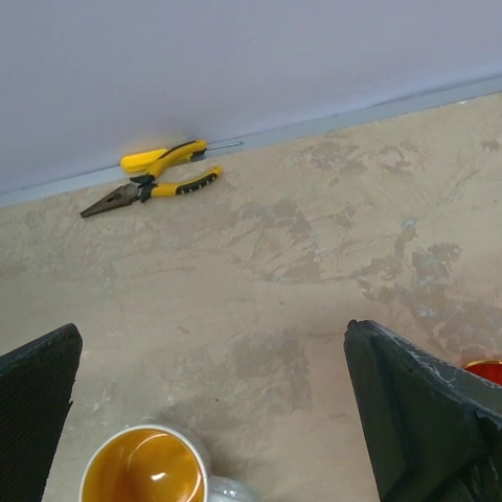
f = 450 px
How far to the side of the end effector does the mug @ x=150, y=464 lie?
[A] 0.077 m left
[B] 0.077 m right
A

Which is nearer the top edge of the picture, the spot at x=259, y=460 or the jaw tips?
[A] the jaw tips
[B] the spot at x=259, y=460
A

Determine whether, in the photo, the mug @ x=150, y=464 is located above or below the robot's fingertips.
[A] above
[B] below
B

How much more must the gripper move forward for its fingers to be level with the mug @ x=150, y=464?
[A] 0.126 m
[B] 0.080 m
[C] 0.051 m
C

